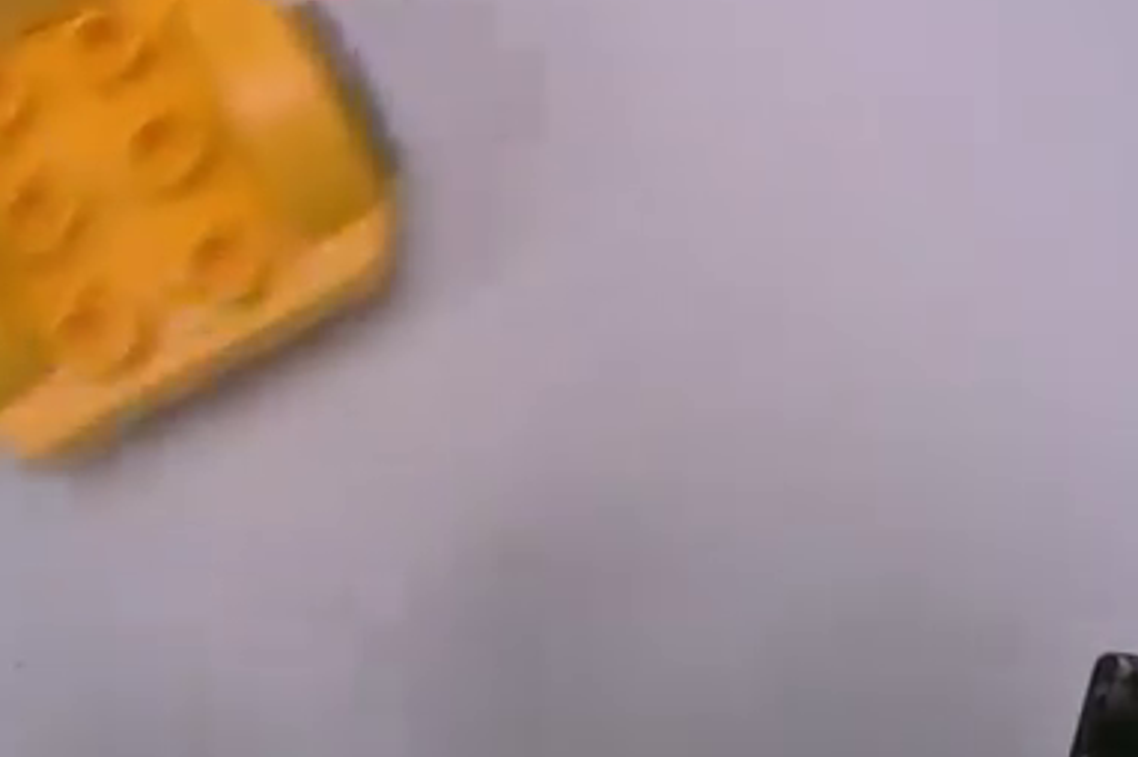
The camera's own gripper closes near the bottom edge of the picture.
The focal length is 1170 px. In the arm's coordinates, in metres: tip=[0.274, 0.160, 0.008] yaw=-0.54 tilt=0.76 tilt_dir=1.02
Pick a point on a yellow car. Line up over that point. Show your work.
Yellow car: at (123, 180)
Going straight down, the gripper lands at: (509, 709)
Error right in the image ≈ -0.044 m
Error up in the image ≈ 0.059 m
Image right, in the arm's axes = (cos(yaw), sin(yaw)) = (cos(-0.54), sin(-0.54)) = (0.858, -0.514)
Image up, in the arm's axes = (-sin(yaw), cos(yaw)) = (0.514, 0.858)
Move = error right * image right + error up * image up = -0.044 * (0.858, -0.514) + 0.059 * (0.514, 0.858) = (-0.007, 0.073) m
New position = tip + move = (0.274, 0.160) + (-0.007, 0.073) = (0.267, 0.233) m
Length of the move = sqrt((-0.007)^2 + 0.073^2) = 0.073 m
Already lined up (within 0.02 m)? 0.073 >= 0.02, so no
